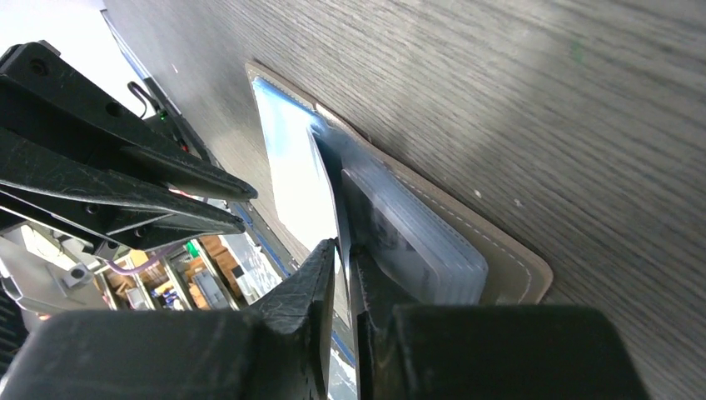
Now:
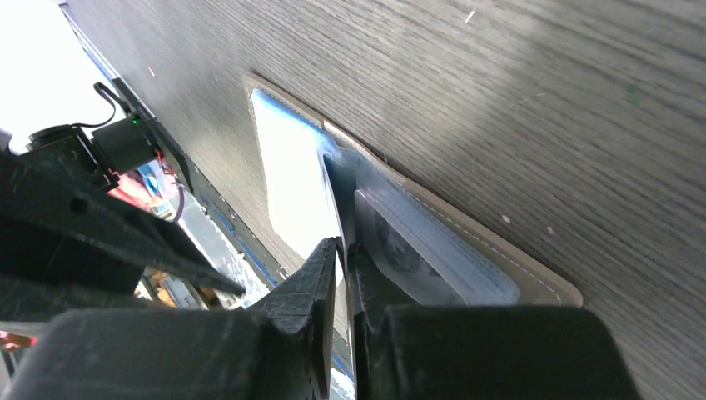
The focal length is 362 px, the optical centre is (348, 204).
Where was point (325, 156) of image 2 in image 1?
[316, 136]
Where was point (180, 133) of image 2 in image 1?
[201, 128]
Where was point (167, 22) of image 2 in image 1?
[184, 18]
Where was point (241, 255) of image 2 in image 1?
[259, 248]
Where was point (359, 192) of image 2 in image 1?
[345, 172]
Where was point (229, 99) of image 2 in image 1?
[238, 90]
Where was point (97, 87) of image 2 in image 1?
[131, 85]
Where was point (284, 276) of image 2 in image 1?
[295, 267]
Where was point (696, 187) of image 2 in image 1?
[642, 145]
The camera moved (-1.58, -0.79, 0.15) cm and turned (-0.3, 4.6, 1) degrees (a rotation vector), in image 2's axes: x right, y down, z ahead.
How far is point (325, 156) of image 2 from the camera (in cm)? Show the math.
Match in image 1: (316, 136)
Lens distortion: small
Corrected for the turn = (316, 136) rotated by (0.3, -4.6, -1) degrees = (285, 134)
Disparity in x = 285 - 325 = -40 px
Pixels from centre = 285 - 348 = -63 px
Depth = (focal length * move right - pixels from centre * move ahead) / disparity = (362 * (-1.58) - (-63) * 0.15) / (-40) = (-571.96 - (-9.45)) / (-40) = -562.51 / (-40) = 14.1 cm
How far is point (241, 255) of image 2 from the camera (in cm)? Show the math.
Match in image 1: (259, 248)
Lens distortion: small
Corrected for the turn = (259, 248) rotated by (0.3, -4.6, -1) degrees = (228, 249)
Disparity in x = 228 - 241 = -13 px
Pixels from centre = 228 - 348 = -120 px
Depth = (focal length * move right - pixels from centre * move ahead) / disparity = (362 * (-1.58) - (-120) * 0.15) / (-13) = (-571.96 - (-18)) / (-13) = -553.96 / (-13) = 42.6 cm
